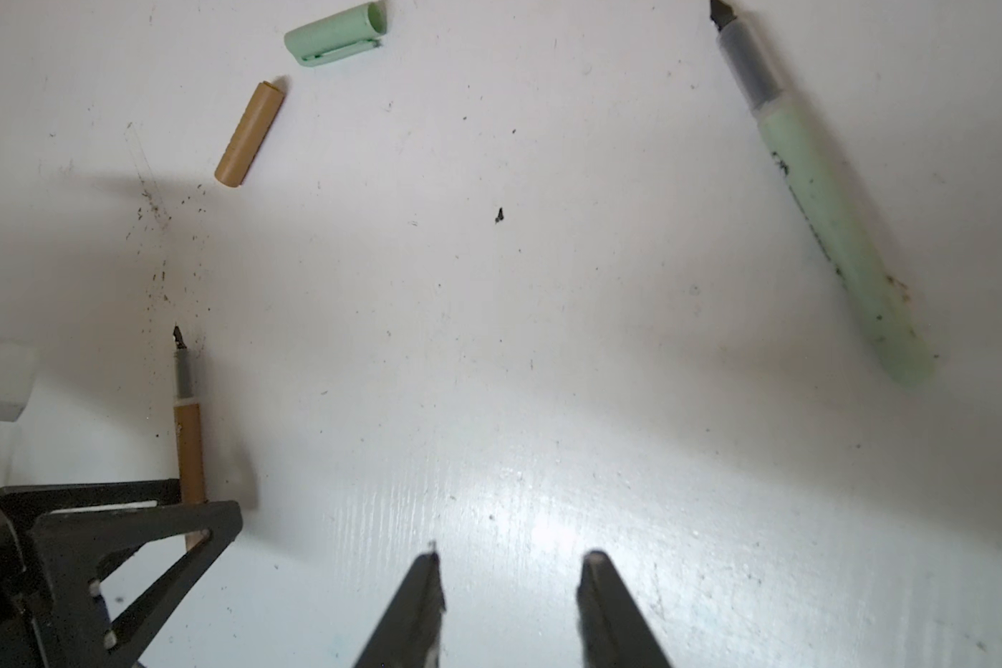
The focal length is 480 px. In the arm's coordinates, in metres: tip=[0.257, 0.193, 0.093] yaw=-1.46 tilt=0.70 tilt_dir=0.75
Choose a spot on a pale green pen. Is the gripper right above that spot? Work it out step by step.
Pale green pen: pixel (839, 216)
Spot straight below the gripper: (613, 476)
Error right in the image ≈ 0.068 m
Error up in the image ≈ 0.076 m
Image right, in the arm's axes = (cos(yaw), sin(yaw)) = (cos(-1.46), sin(-1.46)) = (0.111, -0.994)
Image up, in the arm's axes = (-sin(yaw), cos(yaw)) = (0.994, 0.111)
Move = error right × image right + error up × image up = 0.068 × (0.111, -0.994) + 0.076 × (0.994, 0.111) = (0.083, -0.059) m
Target = tip + move = (0.257, 0.193) + (0.083, -0.059) = (0.340, 0.134) m
Length of the move = √(0.083² + (-0.059)²) = 0.102 m
Lined up (within 0.02 m)? 0.102 ≥ 0.02, so no
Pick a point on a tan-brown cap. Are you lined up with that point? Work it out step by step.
Tan-brown cap: pixel (250, 145)
Spot straight below the gripper: (613, 476)
Error right in the image ≈ -0.192 m
Error up in the image ≈ 0.144 m
Image right, in the arm's axes = (cos(yaw), sin(yaw)) = (cos(-1.46), sin(-1.46)) = (0.111, -0.994)
Image up, in the arm's axes = (-sin(yaw), cos(yaw)) = (0.994, 0.111)
Move = error right × image right + error up × image up = -0.192 × (0.111, -0.994) + 0.144 × (0.994, 0.111) = (0.122, 0.207) m
Target = tip + move = (0.257, 0.193) + (0.122, 0.207) = (0.379, 0.400) m
Length of the move = √(0.122² + 0.207²) = 0.240 m
Lined up (within 0.02 m)? 0.240 ≥ 0.02, so no
